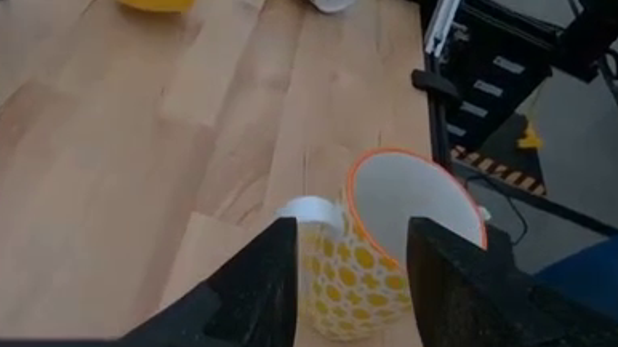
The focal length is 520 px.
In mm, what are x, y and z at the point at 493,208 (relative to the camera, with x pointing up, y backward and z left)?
(-134, -1976, -706)

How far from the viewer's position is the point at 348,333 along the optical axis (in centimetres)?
31.9

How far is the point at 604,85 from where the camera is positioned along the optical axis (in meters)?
3.050

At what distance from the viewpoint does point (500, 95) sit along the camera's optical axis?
2.521 feet

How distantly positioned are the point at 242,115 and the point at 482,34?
433 millimetres

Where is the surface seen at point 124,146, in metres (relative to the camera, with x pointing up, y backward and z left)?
(0.019, -0.364, 0.130)

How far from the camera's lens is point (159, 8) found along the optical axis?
44.2cm

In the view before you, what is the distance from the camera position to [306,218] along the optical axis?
26.9cm

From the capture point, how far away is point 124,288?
11.98 inches

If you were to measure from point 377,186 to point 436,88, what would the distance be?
292 mm

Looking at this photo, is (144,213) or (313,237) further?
(144,213)

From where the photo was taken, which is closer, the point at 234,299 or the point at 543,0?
the point at 234,299

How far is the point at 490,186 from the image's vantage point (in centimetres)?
204.3

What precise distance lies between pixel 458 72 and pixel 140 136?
52.1cm

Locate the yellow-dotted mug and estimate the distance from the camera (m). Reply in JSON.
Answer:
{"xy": [377, 247], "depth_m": 0.255}

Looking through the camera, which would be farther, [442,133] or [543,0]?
[543,0]

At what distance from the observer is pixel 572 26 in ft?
2.369

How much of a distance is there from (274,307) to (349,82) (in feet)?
1.508
